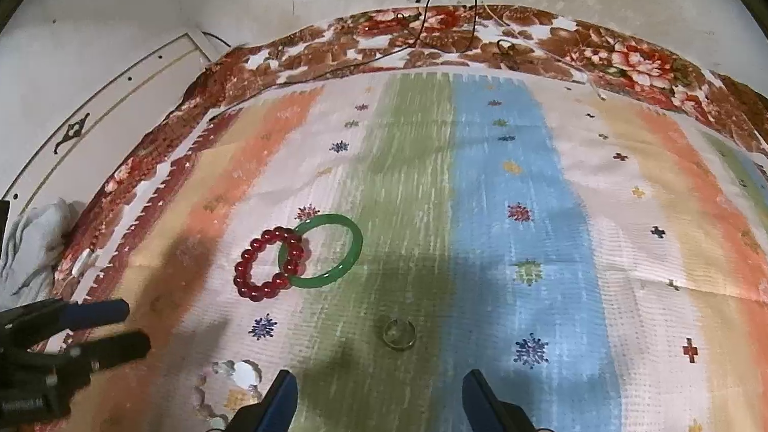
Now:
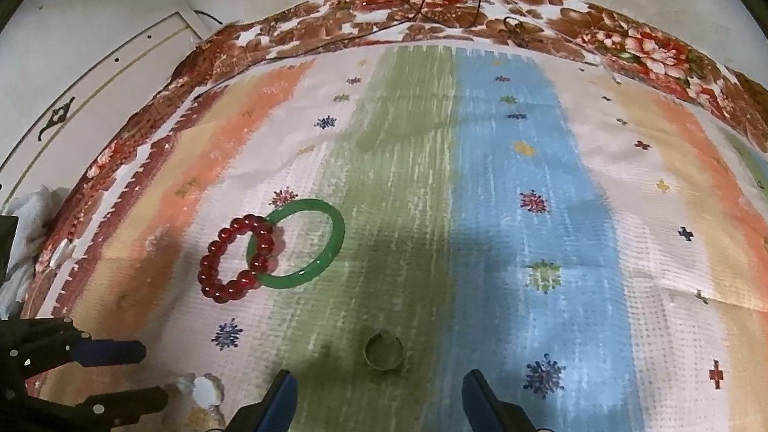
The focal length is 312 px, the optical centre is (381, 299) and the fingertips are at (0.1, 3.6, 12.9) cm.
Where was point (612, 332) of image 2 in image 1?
[587, 315]
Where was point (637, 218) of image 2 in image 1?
[611, 221]
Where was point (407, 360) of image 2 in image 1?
[418, 340]
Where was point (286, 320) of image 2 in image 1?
[316, 313]
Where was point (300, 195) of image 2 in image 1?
[322, 211]
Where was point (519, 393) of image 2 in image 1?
[511, 366]
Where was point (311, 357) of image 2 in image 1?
[339, 341]
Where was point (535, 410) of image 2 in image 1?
[524, 380]
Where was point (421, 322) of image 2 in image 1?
[427, 311]
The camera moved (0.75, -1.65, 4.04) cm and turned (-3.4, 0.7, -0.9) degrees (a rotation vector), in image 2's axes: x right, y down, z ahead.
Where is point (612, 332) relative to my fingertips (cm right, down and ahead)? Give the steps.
Same point in image 1: (587, 315)
Lens distortion: too large to triangulate
Depth ≈ 14.1 cm
Right of the camera ≈ 13.2 cm
Down from the camera ≈ 1.9 cm
From the fingertips = (right, down, depth) − fingertips = (13.2, 1.9, 14.1) − (0.1, 3.6, 12.9) = (13.1, -1.7, 1.2) cm
Between the fingers? no
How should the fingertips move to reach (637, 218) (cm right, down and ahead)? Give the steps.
Same point in image 1: (611, 221)
Lens distortion: too large to triangulate
Depth ≈ 17.0 cm
Right of the camera ≈ 19.4 cm
Down from the camera ≈ -6.2 cm
From the fingertips = (right, down, depth) − fingertips = (19.4, -6.2, 17.0) − (0.1, 3.6, 12.9) = (19.3, -9.8, 4.1) cm
Between the fingers? no
